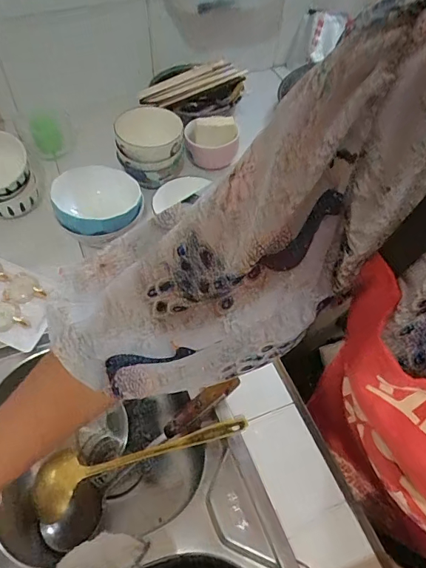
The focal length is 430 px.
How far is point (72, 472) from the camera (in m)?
0.572
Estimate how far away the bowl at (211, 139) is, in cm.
85.6
